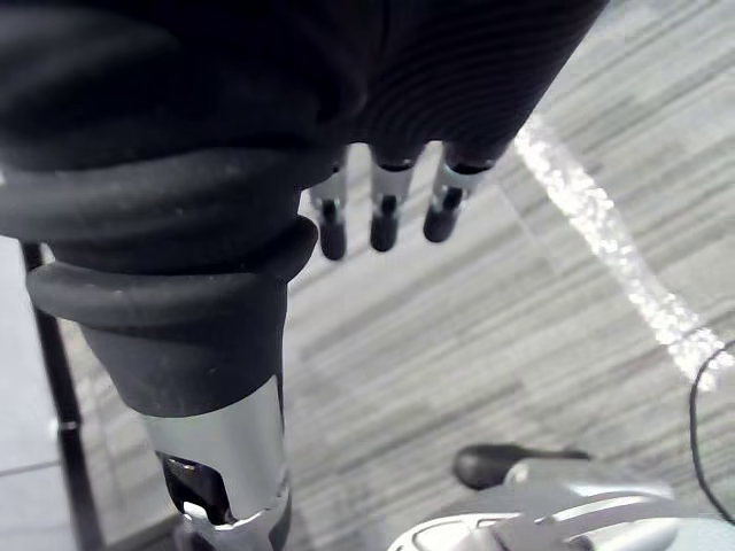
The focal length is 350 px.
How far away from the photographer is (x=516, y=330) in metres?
0.53

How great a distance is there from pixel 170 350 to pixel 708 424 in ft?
2.06

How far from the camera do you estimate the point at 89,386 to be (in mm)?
820

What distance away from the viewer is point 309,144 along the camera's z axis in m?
0.06

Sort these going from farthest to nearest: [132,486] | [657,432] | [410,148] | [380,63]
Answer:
[132,486] > [657,432] > [410,148] > [380,63]

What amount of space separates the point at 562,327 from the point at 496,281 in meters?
0.11

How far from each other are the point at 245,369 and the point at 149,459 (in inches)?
33.02

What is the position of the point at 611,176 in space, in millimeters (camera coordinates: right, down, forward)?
(382, -172, 526)

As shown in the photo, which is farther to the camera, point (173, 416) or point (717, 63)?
point (717, 63)

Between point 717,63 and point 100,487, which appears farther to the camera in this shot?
point 100,487

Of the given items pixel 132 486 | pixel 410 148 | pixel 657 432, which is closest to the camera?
pixel 410 148

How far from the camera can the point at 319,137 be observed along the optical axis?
0.06m

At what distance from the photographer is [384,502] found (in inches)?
21.53

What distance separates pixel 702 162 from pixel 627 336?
10.88 inches

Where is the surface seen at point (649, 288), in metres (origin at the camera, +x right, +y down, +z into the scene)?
(0.404, -0.002, 0.484)

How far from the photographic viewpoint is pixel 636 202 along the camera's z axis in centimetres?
50.9

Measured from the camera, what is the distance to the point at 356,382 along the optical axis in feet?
1.95

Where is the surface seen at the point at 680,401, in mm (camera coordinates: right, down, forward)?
(418, 144, 450)

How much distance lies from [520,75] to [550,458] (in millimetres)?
545

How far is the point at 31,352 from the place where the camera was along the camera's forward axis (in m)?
0.78

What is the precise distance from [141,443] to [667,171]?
1060 millimetres

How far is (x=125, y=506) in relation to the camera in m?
0.72

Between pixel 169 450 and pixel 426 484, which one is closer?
pixel 169 450
